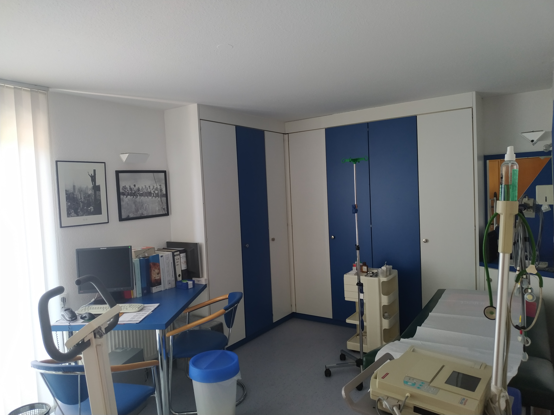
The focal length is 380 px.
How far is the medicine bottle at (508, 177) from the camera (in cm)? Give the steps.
Edges: (510, 146), (508, 201)
Real size ≈ 18.0 cm
Size in the image = √((510 - 508)² + (201 - 146)²) = 55 px
Depth = focal length × real size / size in the image = 380 × 18.0 / 55 = 124.4 cm
